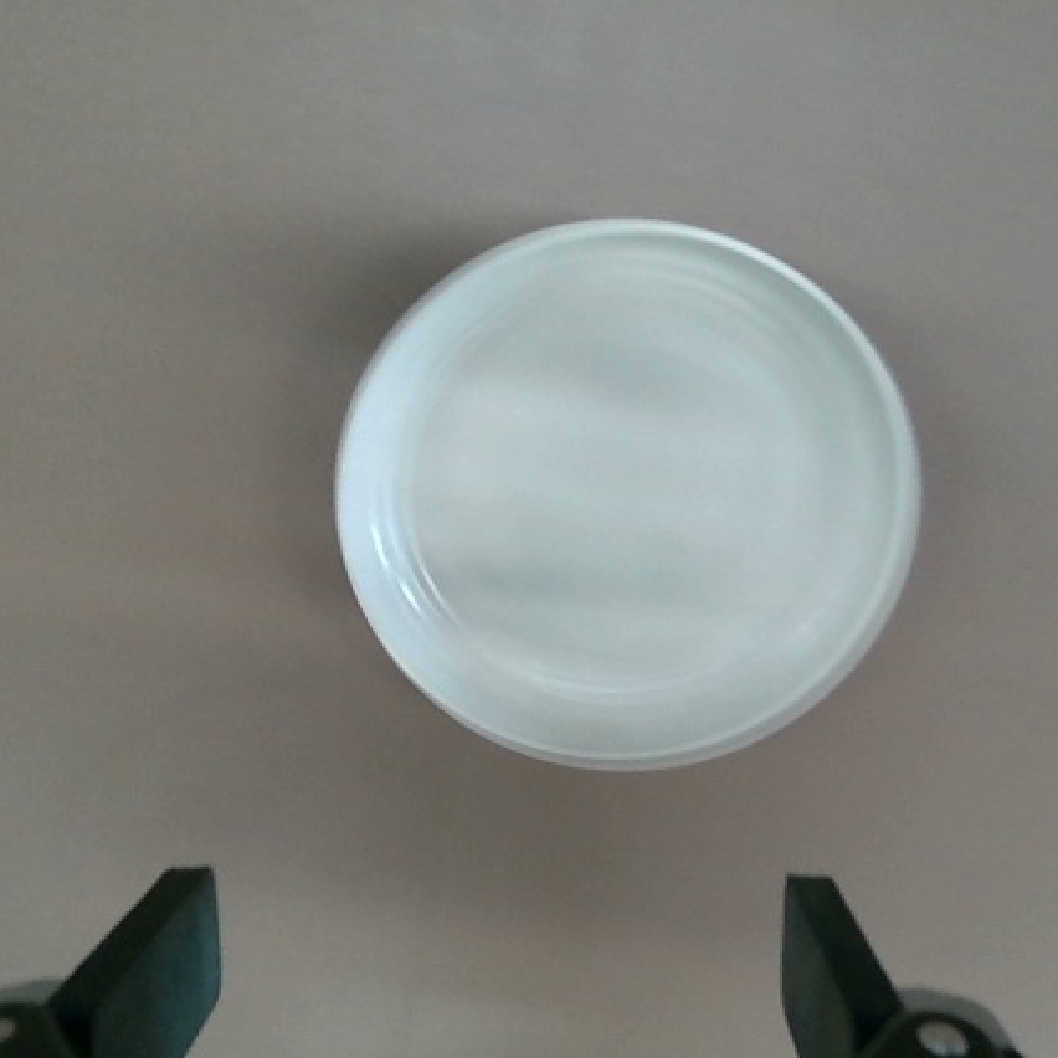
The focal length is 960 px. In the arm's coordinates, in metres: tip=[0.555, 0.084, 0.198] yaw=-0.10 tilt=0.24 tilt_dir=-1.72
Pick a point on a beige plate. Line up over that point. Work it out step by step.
Beige plate: at (629, 490)
Going straight down, the gripper lands at: (542, 517)
Gap right in the picture ~ 0.032 m
Gap up in the picture ~ 0.010 m
Picture right, in the arm's axes = (cos(yaw), sin(yaw)) = (cos(-0.10), sin(-0.10)) = (0.995, -0.100)
Picture up, in the arm's axes = (-sin(yaw), cos(yaw)) = (0.100, 0.995)
Move = gap right * picture right + gap up * picture up = 0.032 * (0.995, -0.100) + 0.010 * (0.100, 0.995) = (0.033, 0.007) m
Goal = tip + move = (0.555, 0.084) + (0.033, 0.007) = (0.588, 0.091) m
Distance to move = sqrt(0.033**2 + 0.007**2) = 0.034 m
Lined up already (within 0.02 m)? 0.034 >= 0.02, so no
